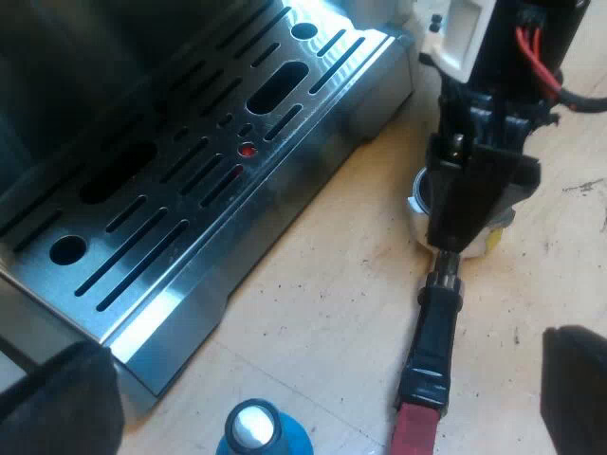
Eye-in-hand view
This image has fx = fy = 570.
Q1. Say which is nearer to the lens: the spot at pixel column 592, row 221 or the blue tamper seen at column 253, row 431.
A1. the blue tamper seen at column 253, row 431

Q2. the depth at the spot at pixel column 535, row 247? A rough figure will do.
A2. around 37 cm

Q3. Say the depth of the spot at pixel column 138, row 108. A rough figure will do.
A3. around 36 cm

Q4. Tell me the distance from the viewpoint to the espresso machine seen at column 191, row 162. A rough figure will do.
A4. around 34 cm

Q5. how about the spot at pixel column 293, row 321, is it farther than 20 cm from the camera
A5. yes

